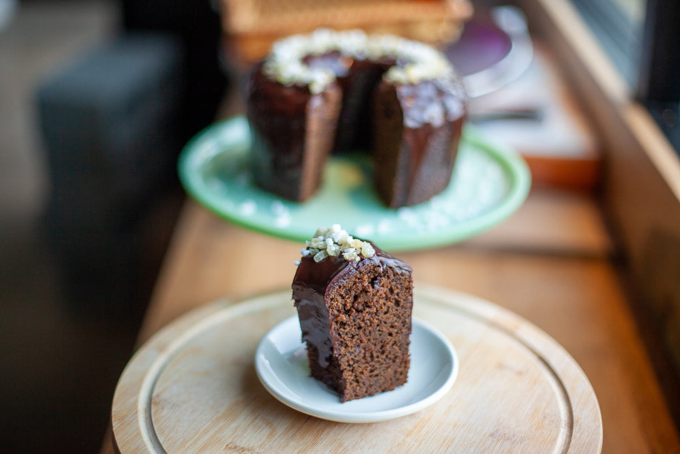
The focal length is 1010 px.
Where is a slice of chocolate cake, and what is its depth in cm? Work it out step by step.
Position in the image: (353, 313)
Edges: (334, 226), (371, 395)
Apparent size = √((371 − 334)² + (395 − 226)²) = 173 px
Actual size ≈ 10.2 cm
Distance from the camera = focal length × actual size ÷ apparent size = 1010 × 10.2 ÷ 173 = 59.5 cm
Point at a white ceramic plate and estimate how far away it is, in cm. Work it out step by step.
Position in the image: (327, 405)
Edges: (258, 374), (455, 379)
Apparent size = √((455 − 258)² + (379 − 374)²) = 197 px
Actual size ≈ 11.9 cm
Distance from the camera = focal length × actual size ÷ apparent size = 1010 × 11.9 ÷ 197 = 61.0 cm
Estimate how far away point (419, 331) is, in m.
0.639
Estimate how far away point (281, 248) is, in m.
0.825
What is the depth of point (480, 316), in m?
0.668
